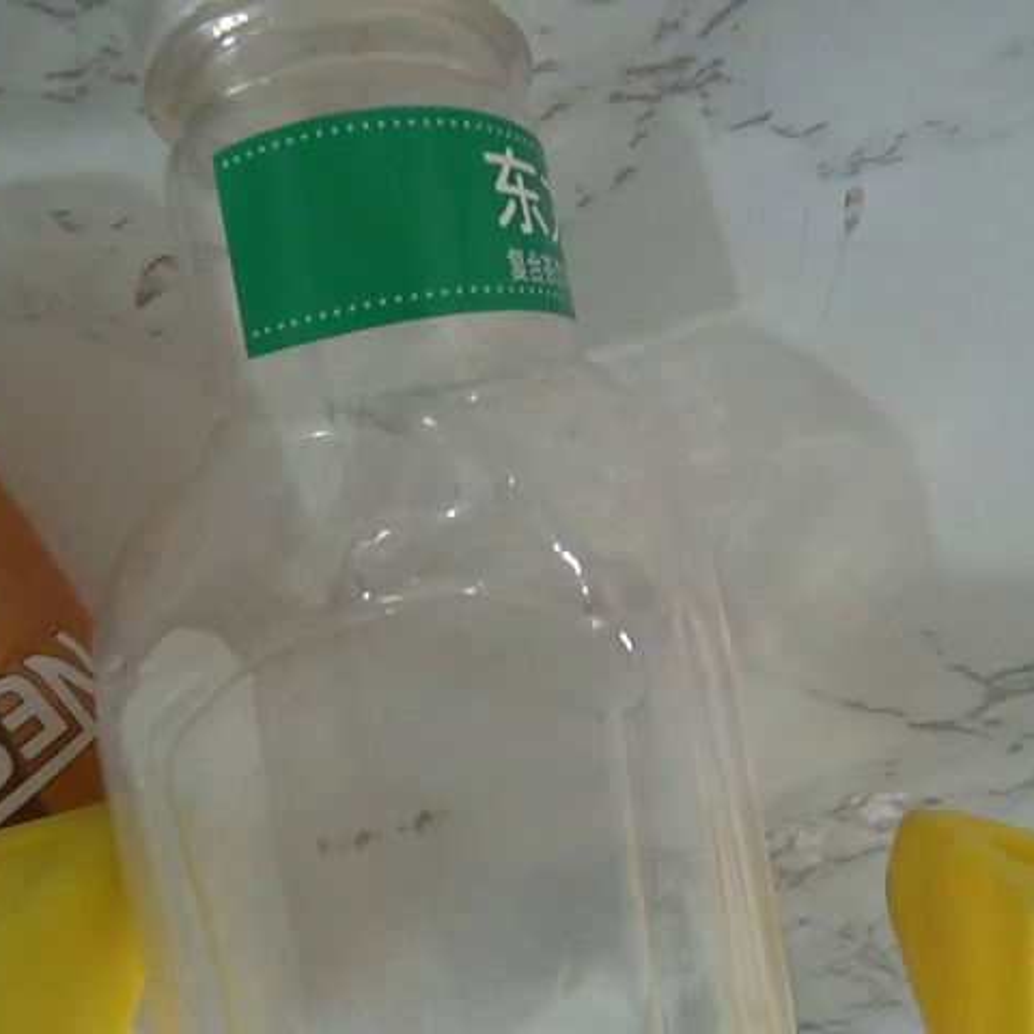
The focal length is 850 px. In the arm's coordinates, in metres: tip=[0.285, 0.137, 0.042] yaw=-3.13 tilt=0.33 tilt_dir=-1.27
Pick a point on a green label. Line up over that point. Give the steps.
Green label: at (382, 216)
Spot straight below the gripper: (528, 851)
Offset right in the picture ≈ -0.011 m
Offset up in the picture ≈ 0.065 m
Picture right, in the arm's axes = (cos(yaw), sin(yaw)) = (cos(-3.13), sin(-3.13)) = (-1.000, -0.012)
Picture up, in the arm's axes = (-sin(yaw), cos(yaw)) = (0.012, -1.000)
Move = offset right · picture right + offset up · picture up = -0.011 · (-1.000, -0.012) + 0.065 · (0.012, -1.000) = (0.012, -0.065) m
Target = tip + move = (0.285, 0.137) + (0.012, -0.065) = (0.297, 0.072) m
Length of the move = √(0.012² + (-0.065)²) = 0.066 m
Lined up before the move (within 0.02 m)? 0.066 ≥ 0.02, so no
